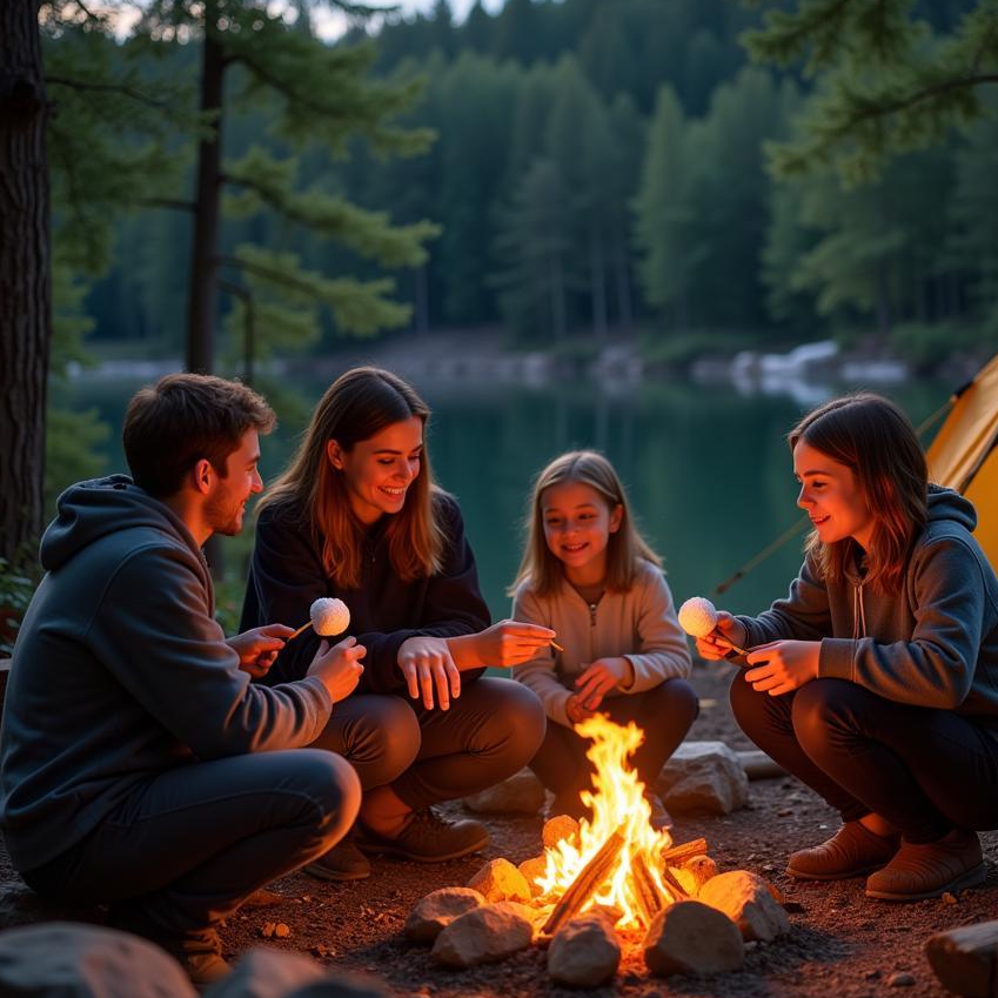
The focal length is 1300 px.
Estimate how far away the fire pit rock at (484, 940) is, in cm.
306.4
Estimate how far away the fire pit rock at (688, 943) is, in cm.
299.8
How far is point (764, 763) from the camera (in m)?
5.082
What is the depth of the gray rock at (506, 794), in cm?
467.6
